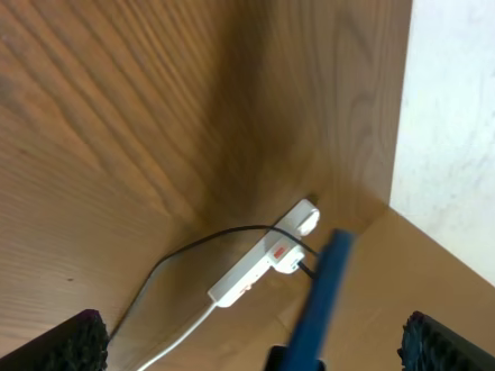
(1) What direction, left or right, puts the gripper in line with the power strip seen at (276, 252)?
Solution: Right
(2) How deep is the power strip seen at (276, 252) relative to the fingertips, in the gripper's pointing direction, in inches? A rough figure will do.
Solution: Around 14 inches
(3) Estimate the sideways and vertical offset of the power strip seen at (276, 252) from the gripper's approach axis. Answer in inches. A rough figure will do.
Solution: Right: 1 inch and down: 9 inches
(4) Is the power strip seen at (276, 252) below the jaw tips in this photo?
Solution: No
